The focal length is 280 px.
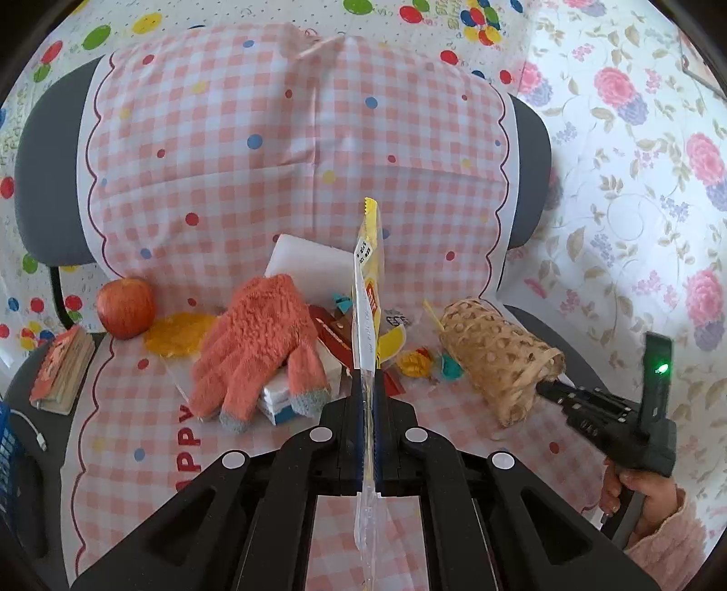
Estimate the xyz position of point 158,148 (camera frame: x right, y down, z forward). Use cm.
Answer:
(-20.4, -15.9, 18.4)

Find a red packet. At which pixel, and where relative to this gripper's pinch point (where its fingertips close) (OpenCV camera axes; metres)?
[334, 333], offset (-0.031, -0.011, 0.144)

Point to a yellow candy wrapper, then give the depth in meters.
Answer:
[412, 363], 0.265 meters

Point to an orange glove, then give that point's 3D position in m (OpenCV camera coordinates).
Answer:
(259, 341), at (-0.080, 0.024, 0.199)

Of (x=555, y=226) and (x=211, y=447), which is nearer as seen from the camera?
(x=211, y=447)

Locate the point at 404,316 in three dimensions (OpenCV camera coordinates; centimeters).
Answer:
(5.1, 0.9, 36.7)

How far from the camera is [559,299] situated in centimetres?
55.6

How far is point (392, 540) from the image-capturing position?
0.469 feet

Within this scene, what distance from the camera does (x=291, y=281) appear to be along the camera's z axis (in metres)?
0.25

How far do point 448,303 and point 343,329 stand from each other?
19.6 centimetres

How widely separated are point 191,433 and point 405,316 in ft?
0.93

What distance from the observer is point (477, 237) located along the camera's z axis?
1.249 ft

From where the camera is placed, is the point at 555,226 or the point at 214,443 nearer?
the point at 214,443

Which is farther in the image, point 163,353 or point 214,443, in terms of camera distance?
point 163,353

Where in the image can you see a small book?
(62, 368)

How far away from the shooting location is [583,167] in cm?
41.8

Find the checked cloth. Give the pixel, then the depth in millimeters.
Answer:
(296,150), 241 millimeters

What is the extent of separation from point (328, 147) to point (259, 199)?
89 millimetres

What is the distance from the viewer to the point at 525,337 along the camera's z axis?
0.23 meters

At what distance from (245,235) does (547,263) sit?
63.9 cm

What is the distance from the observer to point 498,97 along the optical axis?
29.2cm

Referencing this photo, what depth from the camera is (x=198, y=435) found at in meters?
0.18

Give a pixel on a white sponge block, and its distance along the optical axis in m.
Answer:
(309, 262), 0.299 m
